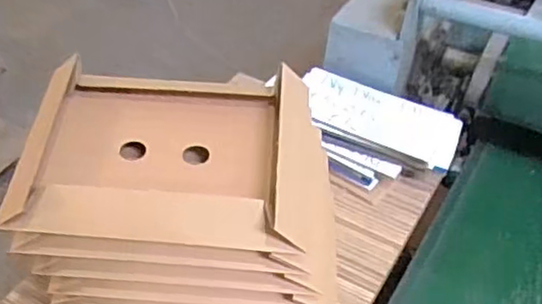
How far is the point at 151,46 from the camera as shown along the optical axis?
96.36 inches

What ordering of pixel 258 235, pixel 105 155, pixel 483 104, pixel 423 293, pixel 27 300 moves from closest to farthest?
pixel 258 235 → pixel 105 155 → pixel 27 300 → pixel 423 293 → pixel 483 104

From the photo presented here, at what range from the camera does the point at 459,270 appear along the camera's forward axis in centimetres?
95.9

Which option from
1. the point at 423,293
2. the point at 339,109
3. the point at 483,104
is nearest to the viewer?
the point at 423,293

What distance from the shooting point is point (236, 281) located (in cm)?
64.0

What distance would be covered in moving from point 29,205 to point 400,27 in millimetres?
666

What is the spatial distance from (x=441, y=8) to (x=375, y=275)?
1.413 ft

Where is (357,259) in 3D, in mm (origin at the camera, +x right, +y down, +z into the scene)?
(122, 157, 891)

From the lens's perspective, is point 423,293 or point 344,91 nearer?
point 423,293

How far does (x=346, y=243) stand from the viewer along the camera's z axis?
91.2 cm

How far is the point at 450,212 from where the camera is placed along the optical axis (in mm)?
1057

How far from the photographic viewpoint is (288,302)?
642mm

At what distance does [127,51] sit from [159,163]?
1.866 meters

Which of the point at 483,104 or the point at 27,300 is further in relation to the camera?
the point at 483,104

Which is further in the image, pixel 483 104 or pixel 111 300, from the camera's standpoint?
pixel 483 104

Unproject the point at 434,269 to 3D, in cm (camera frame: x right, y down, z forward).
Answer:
(24.3, 18.0, 95.3)

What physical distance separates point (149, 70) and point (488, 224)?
64.47 inches

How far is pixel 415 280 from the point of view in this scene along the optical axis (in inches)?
36.80

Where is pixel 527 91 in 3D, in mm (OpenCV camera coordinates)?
(429, -99, 1130)

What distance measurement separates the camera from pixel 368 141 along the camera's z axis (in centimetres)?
95.9

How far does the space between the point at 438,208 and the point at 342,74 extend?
282 mm

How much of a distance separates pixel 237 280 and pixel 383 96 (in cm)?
52.2

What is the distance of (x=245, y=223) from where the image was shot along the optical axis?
0.596 meters
